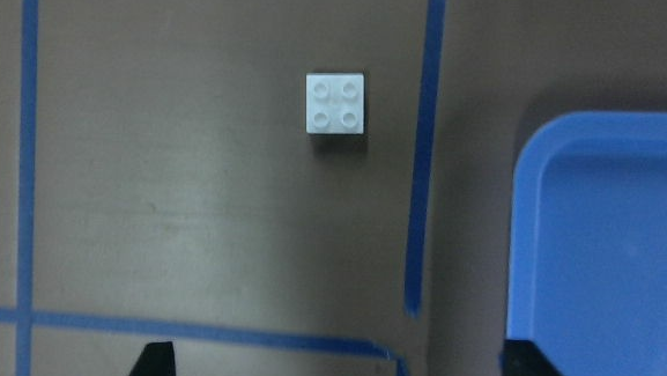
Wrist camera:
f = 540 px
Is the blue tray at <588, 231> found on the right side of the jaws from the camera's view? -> yes
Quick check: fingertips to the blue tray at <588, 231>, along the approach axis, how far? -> 15.7 cm
